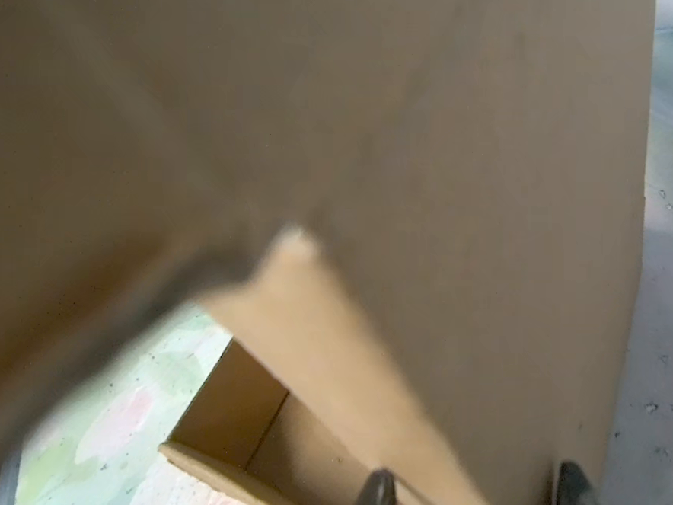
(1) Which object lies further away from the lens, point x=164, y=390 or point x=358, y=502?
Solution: point x=164, y=390
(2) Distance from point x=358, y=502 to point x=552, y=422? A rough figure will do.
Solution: roughly 0.05 m
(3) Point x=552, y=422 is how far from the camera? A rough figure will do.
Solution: roughly 0.11 m
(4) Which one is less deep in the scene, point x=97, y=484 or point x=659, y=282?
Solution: point x=659, y=282
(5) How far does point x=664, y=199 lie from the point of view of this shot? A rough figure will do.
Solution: roughly 0.24 m
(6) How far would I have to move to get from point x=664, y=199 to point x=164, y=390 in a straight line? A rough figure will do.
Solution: roughly 0.29 m
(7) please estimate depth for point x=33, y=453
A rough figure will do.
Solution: roughly 0.35 m
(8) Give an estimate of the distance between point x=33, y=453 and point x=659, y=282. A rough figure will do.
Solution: roughly 0.35 m
